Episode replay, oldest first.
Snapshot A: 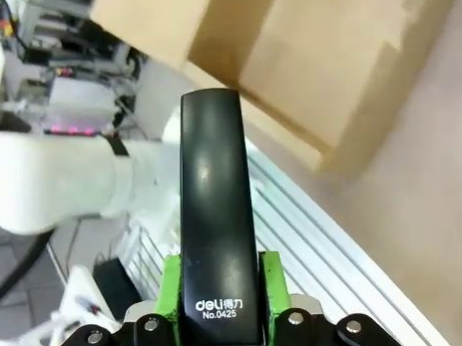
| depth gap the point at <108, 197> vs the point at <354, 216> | 14.9 centimetres |
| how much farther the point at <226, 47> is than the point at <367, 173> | 6.8 centimetres |
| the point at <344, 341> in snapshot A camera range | 9.4 centimetres |
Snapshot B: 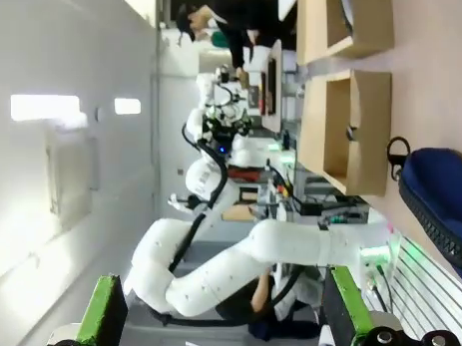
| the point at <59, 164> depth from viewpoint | 286.7 centimetres |
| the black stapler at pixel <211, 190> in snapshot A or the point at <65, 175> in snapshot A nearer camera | the black stapler at pixel <211, 190> in snapshot A |
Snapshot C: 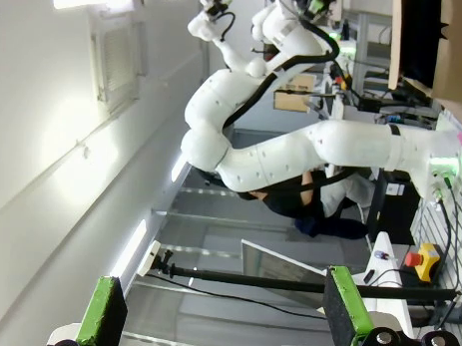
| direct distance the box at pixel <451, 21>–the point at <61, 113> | 233.9 centimetres |
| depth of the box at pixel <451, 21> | 48.9 centimetres |
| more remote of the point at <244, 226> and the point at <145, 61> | the point at <244, 226> |
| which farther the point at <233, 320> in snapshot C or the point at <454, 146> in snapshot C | the point at <233, 320> in snapshot C |
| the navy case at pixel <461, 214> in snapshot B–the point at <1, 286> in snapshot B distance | 246.8 centimetres |
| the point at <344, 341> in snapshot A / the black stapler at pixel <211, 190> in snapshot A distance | 7.3 centimetres |
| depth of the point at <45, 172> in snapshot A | 37.3 centimetres |
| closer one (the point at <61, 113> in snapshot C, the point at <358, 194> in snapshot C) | the point at <61, 113> in snapshot C |
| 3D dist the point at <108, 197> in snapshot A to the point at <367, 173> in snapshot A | 33.1 centimetres |
